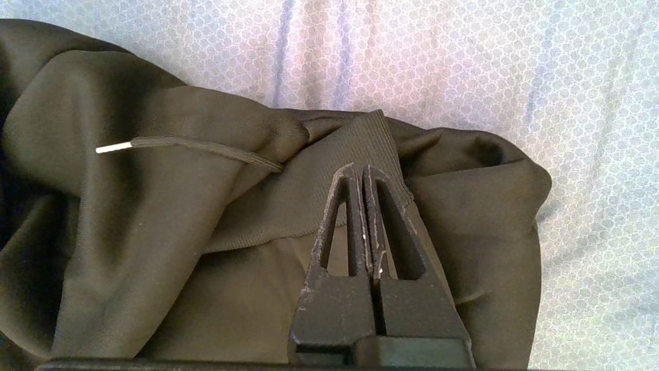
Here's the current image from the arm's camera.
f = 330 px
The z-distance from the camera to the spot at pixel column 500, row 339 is 19.2 cm.
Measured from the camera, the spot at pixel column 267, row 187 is 21.2 cm away.
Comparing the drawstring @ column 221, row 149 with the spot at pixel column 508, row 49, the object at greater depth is the spot at pixel column 508, row 49.
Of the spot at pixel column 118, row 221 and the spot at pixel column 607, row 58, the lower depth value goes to the spot at pixel column 118, row 221.
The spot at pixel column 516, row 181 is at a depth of 18.1 cm.
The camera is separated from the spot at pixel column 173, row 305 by 20.9 cm.
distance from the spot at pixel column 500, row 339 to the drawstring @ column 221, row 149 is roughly 19.6 cm
